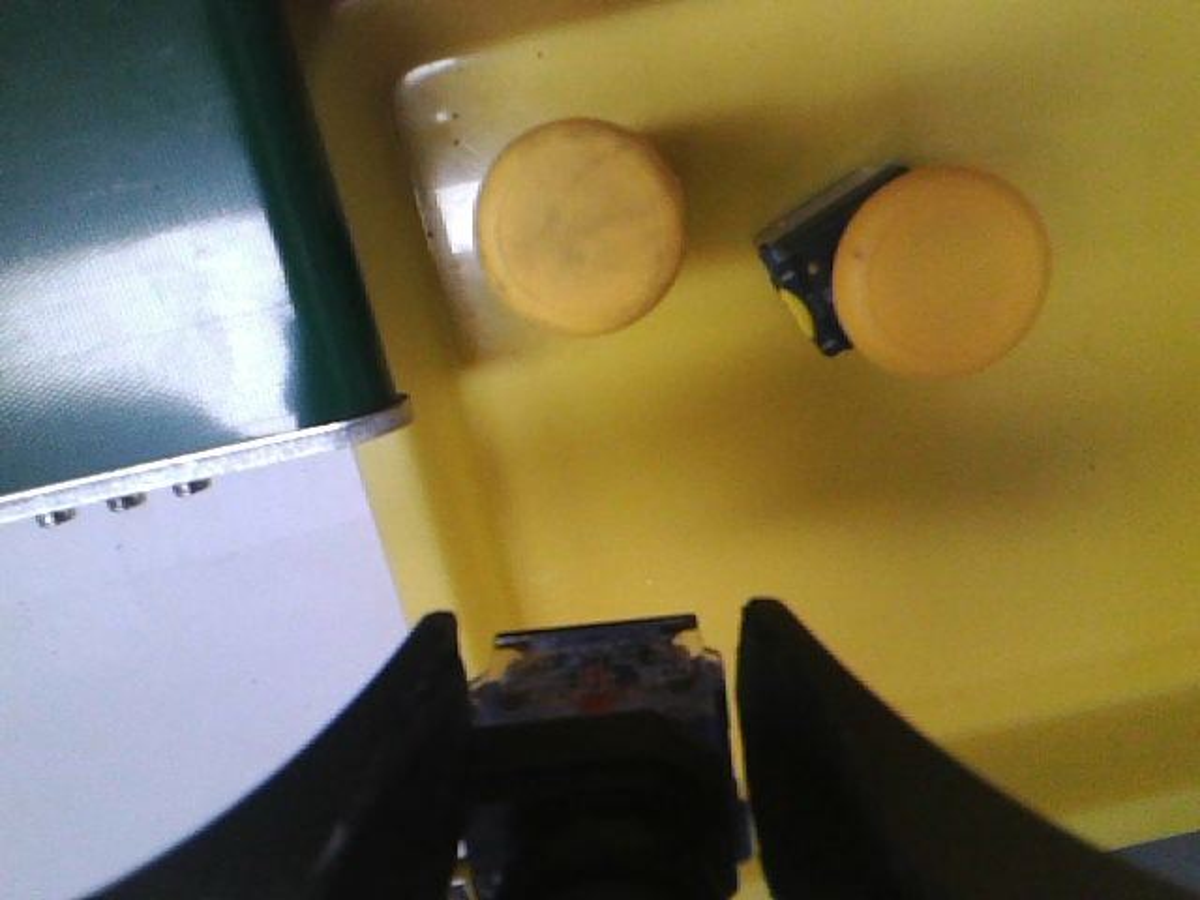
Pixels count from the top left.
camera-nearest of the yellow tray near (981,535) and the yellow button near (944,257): yellow button
